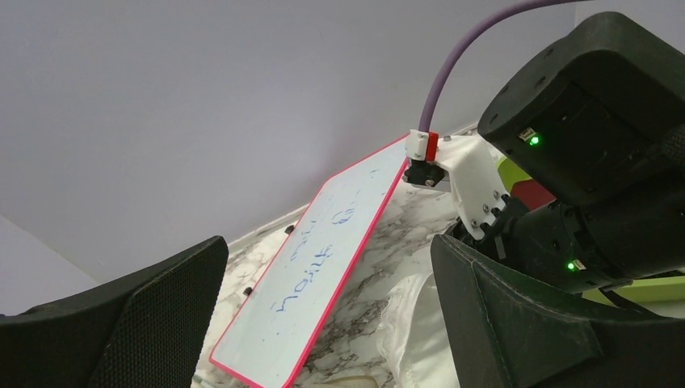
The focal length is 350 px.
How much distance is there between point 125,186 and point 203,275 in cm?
66.4

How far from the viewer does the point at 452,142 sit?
0.26 metres

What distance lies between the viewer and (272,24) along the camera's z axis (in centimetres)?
59.3

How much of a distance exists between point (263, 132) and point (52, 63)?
1.113ft

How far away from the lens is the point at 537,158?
0.531 feet

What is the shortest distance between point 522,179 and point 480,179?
0.42 m

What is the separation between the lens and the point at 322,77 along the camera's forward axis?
0.67m

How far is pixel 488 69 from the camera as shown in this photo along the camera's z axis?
2.507 ft

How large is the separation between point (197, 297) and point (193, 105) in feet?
1.94

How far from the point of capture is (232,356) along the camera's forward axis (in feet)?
1.62

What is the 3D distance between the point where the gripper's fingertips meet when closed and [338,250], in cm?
31.9

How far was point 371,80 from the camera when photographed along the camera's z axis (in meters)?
0.70

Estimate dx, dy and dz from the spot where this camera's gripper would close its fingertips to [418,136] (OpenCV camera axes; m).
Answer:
(0.058, -0.062, 0.093)

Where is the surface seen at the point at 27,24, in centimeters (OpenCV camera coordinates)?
(-45.8, -25.0, 50.1)

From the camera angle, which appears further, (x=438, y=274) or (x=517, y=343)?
(x=438, y=274)

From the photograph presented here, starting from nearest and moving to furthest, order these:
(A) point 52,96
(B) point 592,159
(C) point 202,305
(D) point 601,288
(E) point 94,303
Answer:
(E) point 94,303 → (C) point 202,305 → (B) point 592,159 → (D) point 601,288 → (A) point 52,96

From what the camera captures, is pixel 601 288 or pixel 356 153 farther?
pixel 356 153

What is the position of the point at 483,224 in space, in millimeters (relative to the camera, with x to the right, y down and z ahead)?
(93, 17, 237)

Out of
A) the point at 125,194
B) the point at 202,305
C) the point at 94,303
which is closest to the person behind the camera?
the point at 94,303

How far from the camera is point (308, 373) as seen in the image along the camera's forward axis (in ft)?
1.70

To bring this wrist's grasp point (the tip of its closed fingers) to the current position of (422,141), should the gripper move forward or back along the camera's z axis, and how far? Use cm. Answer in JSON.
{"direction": "forward", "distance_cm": 9.1}

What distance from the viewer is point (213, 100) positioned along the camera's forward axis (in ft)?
2.07

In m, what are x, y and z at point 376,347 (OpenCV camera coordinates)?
(0.044, 0.218, 0.510)

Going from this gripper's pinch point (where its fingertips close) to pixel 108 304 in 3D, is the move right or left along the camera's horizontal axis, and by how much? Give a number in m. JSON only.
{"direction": "left", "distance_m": 0.045}

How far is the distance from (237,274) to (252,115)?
1.058 feet

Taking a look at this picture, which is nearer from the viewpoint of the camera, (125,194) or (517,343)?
(517,343)

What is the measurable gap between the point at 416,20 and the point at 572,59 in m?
0.60
